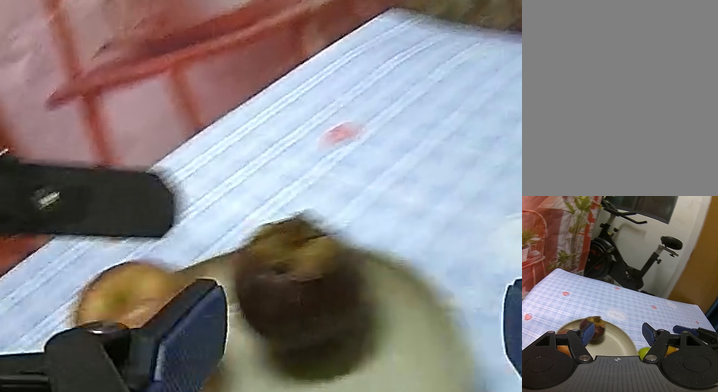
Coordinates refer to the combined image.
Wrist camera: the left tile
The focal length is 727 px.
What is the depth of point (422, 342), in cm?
28.1
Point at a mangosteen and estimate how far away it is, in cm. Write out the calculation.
Pixel: (304, 300)
Edge pixels: (253, 330), (358, 259)
Size in pixels = sqrt((358 - 253)^2 + (330 - 259)^2) = 127 px
True size: about 5.2 cm
Distance from the camera = focal length * true size / size in pixels = 727 * 5.2 / 127 = 29.8 cm
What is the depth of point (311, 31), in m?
0.969
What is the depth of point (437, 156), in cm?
42.5
